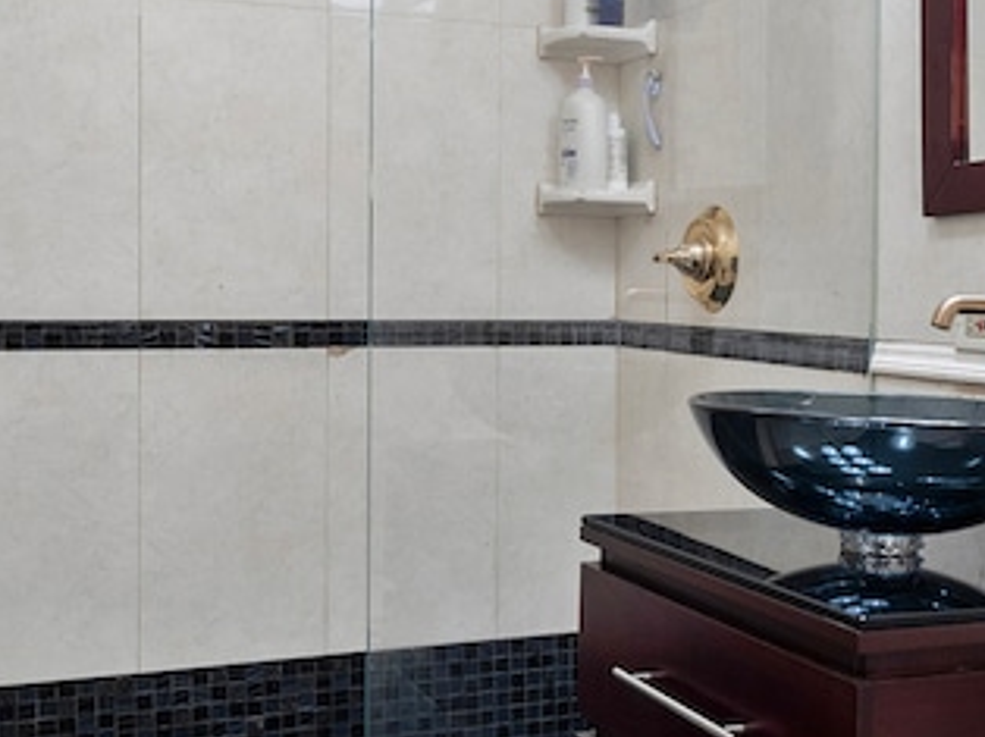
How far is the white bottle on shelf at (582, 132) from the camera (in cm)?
228.9
